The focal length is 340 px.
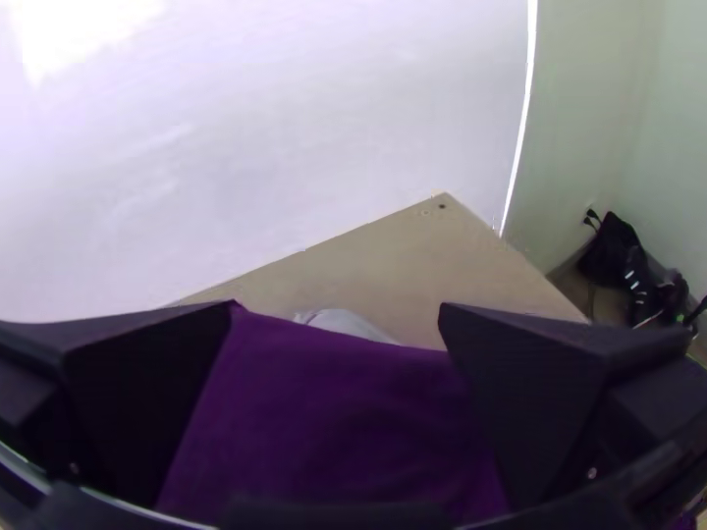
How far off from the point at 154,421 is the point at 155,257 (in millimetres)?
383

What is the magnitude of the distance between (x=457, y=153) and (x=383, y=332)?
0.37m

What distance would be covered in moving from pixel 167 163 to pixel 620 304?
5.447 feet

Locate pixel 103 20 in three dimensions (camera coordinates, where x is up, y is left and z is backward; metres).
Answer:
(0.220, 0.234, -0.184)

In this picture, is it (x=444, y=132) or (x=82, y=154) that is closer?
(x=82, y=154)

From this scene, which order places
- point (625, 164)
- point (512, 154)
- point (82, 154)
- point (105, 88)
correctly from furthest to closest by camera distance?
point (625, 164)
point (512, 154)
point (82, 154)
point (105, 88)

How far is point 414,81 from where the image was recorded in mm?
390

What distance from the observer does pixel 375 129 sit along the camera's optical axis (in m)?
0.41

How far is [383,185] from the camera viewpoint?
482 mm

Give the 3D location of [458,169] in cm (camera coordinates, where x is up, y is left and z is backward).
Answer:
(15.9, -18.0, -53.9)

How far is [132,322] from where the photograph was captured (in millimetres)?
62

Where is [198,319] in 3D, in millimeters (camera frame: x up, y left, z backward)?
(-16, 41, -84)

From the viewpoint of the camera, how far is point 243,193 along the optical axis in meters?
0.39

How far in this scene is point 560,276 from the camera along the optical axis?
127.8 cm

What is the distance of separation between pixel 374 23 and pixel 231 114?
0.20 m

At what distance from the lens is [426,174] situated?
509 millimetres

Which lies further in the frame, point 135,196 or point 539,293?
point 135,196

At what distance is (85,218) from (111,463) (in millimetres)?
378

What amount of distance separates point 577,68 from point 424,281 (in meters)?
0.64

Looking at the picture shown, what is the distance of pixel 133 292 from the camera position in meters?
0.40

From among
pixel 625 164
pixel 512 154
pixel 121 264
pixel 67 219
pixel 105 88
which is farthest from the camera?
pixel 625 164

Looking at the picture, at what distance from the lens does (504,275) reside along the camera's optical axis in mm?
282
